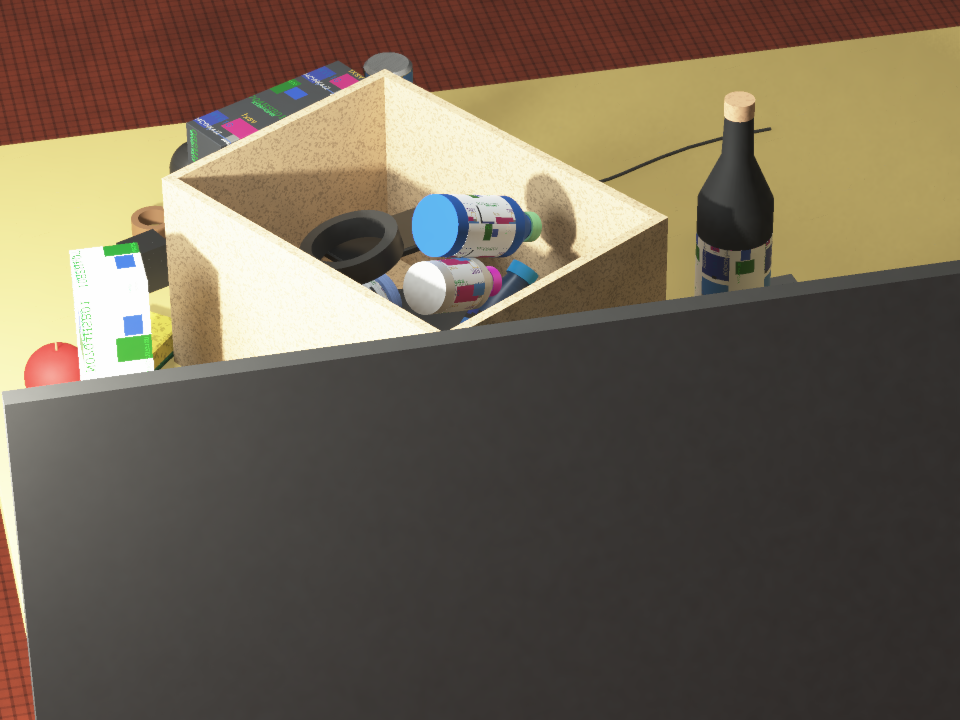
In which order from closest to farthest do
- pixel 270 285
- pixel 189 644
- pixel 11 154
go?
pixel 189 644
pixel 270 285
pixel 11 154

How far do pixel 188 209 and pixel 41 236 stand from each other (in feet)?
1.248

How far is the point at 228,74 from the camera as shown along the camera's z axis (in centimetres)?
577.6

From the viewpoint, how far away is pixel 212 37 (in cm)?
587.4

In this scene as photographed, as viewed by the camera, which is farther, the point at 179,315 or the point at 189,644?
the point at 179,315

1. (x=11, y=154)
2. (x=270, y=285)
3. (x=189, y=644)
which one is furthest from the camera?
(x=11, y=154)

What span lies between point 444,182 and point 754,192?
1.142 feet

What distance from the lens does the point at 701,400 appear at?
122.57 inches

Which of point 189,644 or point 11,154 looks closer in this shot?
point 189,644

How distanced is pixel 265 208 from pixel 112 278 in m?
0.274

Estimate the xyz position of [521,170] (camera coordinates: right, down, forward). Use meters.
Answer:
(0.041, -0.189, 3.573)

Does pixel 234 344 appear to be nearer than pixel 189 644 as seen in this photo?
No

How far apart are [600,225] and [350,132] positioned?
0.313m

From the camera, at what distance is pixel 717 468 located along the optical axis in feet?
10.369

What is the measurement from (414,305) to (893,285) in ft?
1.784

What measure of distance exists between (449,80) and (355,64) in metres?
0.161

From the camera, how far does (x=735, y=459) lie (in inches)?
124.38

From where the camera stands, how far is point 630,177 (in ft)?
12.883

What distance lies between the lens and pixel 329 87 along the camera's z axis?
3769 millimetres

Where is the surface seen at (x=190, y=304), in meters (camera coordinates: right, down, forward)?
(-0.289, -0.055, 3.576)

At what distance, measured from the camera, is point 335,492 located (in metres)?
3.079

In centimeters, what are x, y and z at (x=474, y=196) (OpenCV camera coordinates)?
(-0.5, -15.8, 346.4)

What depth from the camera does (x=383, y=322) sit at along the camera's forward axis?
3.340 meters
